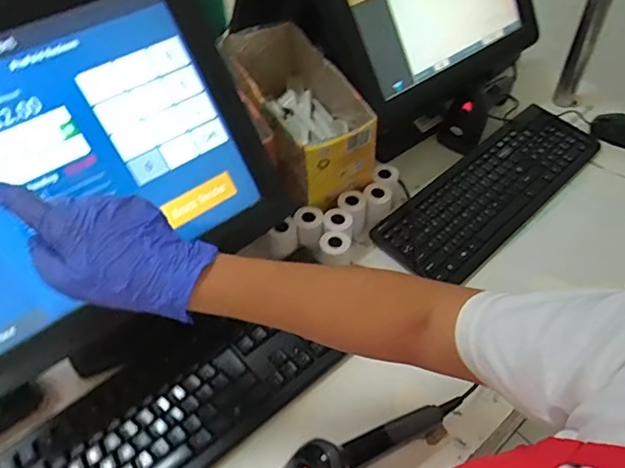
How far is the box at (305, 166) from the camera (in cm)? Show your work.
Endpoints: (244, 30), (330, 205)
Real size: about 27.2 cm
Size in the image = sqrt((330 - 244)^2 + (205 - 30)^2) = 195 px
Focal length: about 520 px
Depth = focal length * real size / size in the image = 520 * 27.2 / 195 = 72.5 cm
